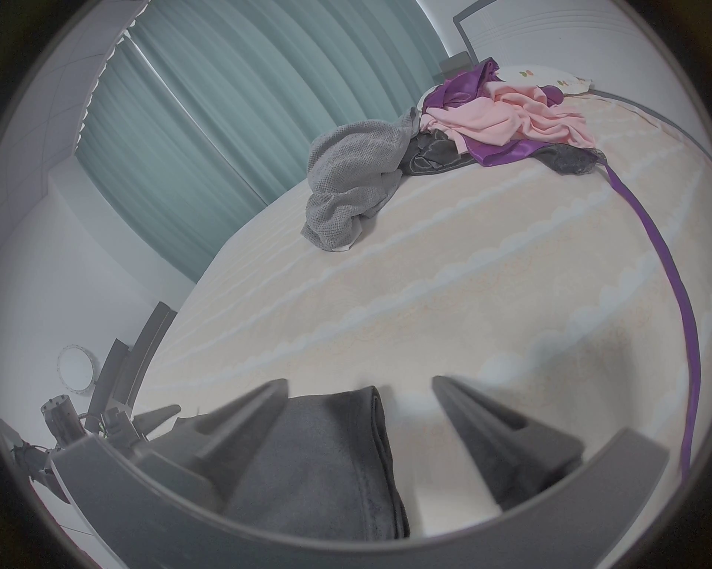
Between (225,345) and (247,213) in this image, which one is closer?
(225,345)

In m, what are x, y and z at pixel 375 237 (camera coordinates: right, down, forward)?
(0.023, -0.055, 0.217)

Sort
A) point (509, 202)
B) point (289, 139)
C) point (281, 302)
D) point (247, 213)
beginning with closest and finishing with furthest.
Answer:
point (509, 202) → point (281, 302) → point (289, 139) → point (247, 213)

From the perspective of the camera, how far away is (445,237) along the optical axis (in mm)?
160

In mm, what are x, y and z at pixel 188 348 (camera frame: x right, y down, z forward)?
(-405, 152, 359)

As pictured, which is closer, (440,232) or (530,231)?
(530,231)

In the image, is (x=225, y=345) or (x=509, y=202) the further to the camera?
(x=225, y=345)

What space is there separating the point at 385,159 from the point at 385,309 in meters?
0.22

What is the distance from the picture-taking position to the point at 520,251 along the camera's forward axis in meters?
0.11

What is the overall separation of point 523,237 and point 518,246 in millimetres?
11

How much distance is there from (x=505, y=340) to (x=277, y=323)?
21.5 cm

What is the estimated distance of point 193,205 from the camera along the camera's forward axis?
136.1 centimetres

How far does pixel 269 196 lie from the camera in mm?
1375

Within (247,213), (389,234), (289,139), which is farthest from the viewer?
(247,213)

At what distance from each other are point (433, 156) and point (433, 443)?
1.095 ft

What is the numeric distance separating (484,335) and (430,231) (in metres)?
0.11

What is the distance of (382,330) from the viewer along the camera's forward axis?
137 mm

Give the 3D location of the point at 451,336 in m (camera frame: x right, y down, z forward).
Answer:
(0.058, 0.031, 0.107)

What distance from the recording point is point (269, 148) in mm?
1108

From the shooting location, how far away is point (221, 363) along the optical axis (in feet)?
0.75

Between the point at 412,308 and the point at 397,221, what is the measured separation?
122 millimetres

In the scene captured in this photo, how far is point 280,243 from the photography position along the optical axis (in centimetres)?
39.9

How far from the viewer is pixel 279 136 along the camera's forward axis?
1060mm
